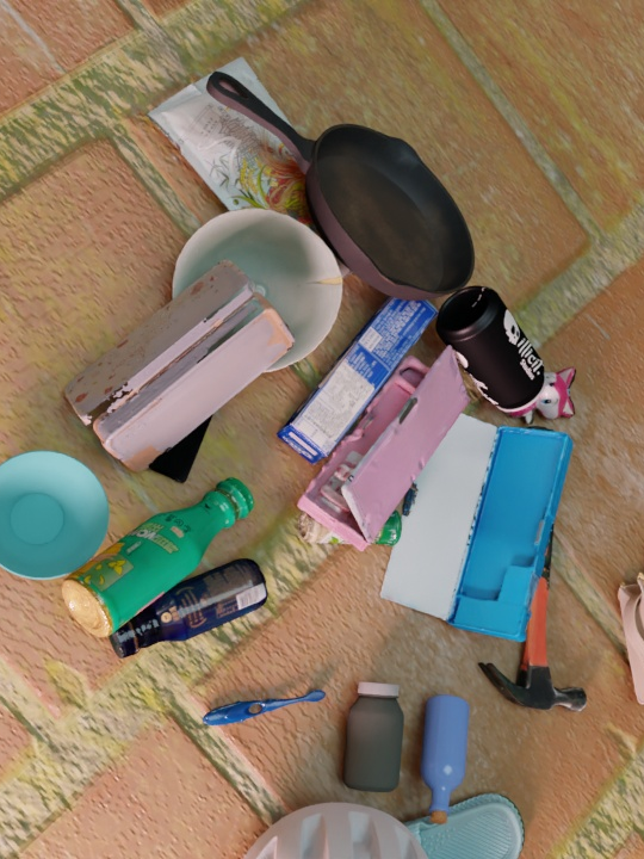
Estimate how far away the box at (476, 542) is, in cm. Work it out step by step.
Opposite edges: (505, 425), (452, 626)
True span ~ 23.8 cm
Span in pixels = sqrt((505 - 452)**2 + (626 - 425)**2) = 208 px
Focal length ~ 1090 px
Depth = focal length * true span / span in pixels = 1090 * 23.8 / 208 = 124.7 cm
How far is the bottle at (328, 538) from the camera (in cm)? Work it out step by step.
Opposite edges: (296, 528), (403, 527)
True span ~ 11.5 cm
Span in pixels = sqrt((403 - 296)**2 + (528 - 527)**2) = 107 px
Depth = focal length * true span / span in pixels = 1090 * 11.5 / 107 = 117.1 cm
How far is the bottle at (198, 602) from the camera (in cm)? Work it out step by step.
Opposite edges: (110, 641), (264, 577)
True span ~ 16.7 cm
Span in pixels = sqrt((264 - 110)**2 + (641 - 577)**2) = 167 px
Depth = focal length * true span / span in pixels = 1090 * 16.7 / 167 = 109.0 cm
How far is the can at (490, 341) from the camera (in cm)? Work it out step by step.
Opposite edges: (453, 294), (531, 406)
True span ~ 15.6 cm
Span in pixels = sqrt((531 - 453)**2 + (406 - 294)**2) = 136 px
Depth = focal length * true span / span in pixels = 1090 * 15.6 / 136 = 125.0 cm
